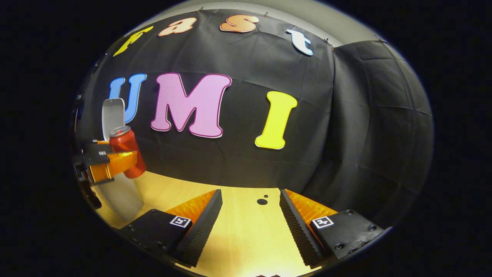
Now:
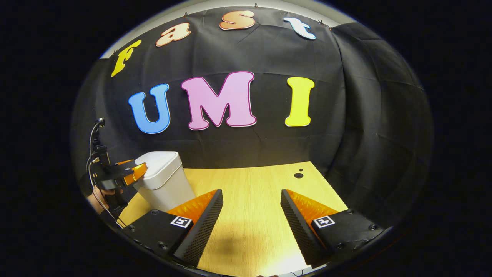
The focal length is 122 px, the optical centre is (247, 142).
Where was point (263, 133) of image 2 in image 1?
[227, 149]
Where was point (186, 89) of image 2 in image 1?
[160, 83]
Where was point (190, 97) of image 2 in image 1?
[160, 93]
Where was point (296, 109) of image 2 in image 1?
[270, 128]
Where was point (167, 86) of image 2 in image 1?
[144, 76]
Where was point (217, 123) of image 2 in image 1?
[179, 127]
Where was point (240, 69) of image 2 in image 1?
[218, 72]
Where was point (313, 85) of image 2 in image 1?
[295, 104]
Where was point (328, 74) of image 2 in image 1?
[314, 95]
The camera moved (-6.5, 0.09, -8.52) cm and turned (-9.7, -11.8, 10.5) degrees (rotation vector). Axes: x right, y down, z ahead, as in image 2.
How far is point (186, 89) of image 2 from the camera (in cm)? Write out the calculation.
In image 1: (160, 83)
Lens distortion: too large to triangulate
Estimated depth ~ 50.7 cm
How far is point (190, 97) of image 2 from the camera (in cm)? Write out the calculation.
In image 1: (160, 93)
Lens distortion: too large to triangulate
Estimated depth ~ 53.0 cm
